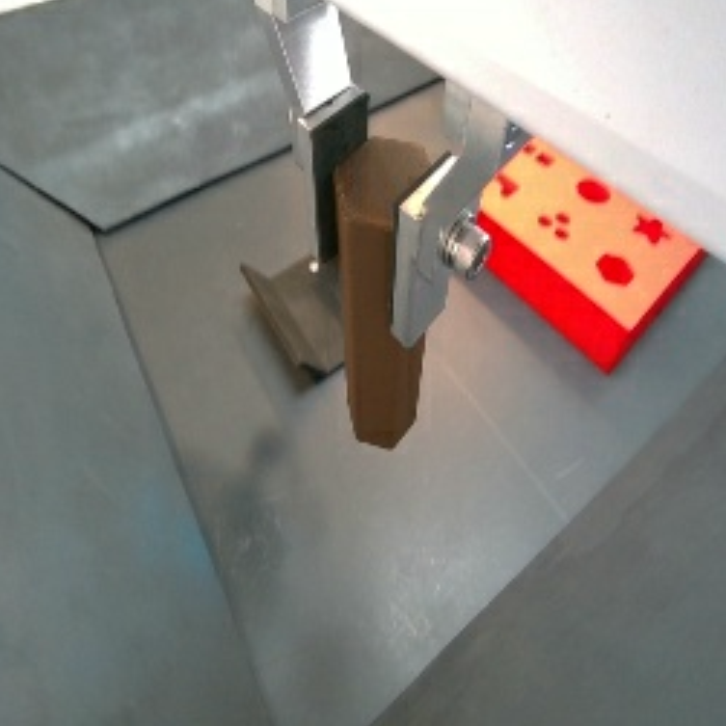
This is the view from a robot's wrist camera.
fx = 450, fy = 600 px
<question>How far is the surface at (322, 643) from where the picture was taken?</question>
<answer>0.324 m</answer>
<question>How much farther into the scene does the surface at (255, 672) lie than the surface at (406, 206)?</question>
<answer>0.207 m</answer>
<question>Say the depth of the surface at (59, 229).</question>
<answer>0.492 m</answer>
